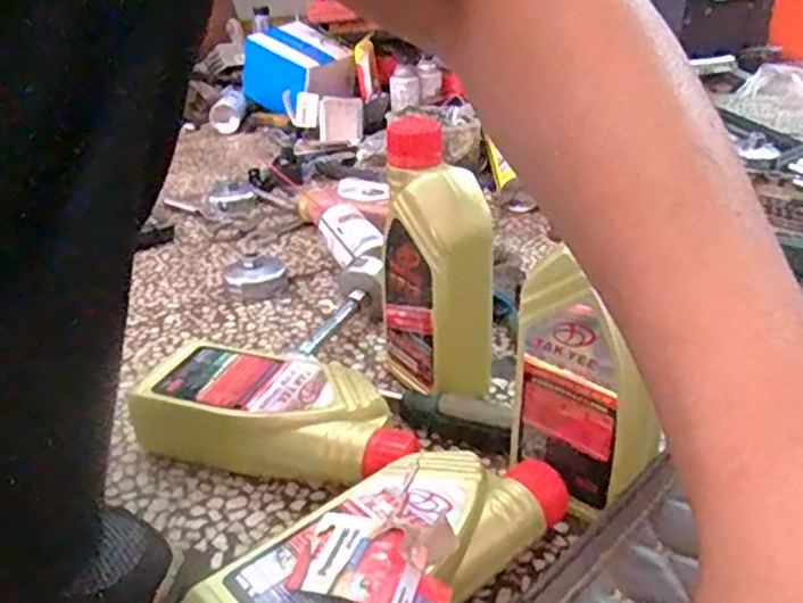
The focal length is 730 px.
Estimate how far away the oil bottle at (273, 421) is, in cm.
60.3
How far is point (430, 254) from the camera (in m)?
0.610
